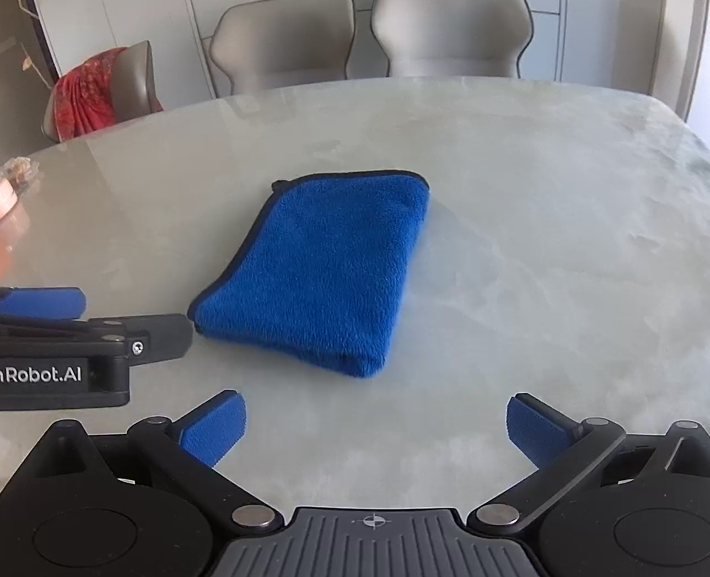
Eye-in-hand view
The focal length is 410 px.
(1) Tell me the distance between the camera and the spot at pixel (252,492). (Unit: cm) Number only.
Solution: 20.4
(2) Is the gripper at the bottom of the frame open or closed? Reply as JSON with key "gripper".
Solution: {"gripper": "open"}
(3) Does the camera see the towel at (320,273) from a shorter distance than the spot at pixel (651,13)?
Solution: yes
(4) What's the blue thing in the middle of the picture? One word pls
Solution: Towel
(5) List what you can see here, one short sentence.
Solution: There's a folded blue cloth with black edging on a pale marbled table, chairs behind it, a red patterned fabric on one chair, and black gripper parts with blue pads.
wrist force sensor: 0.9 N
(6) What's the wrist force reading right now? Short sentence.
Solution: The wrist force sensor reads 0.9 N.
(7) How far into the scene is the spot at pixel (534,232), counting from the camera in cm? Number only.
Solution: 31.6
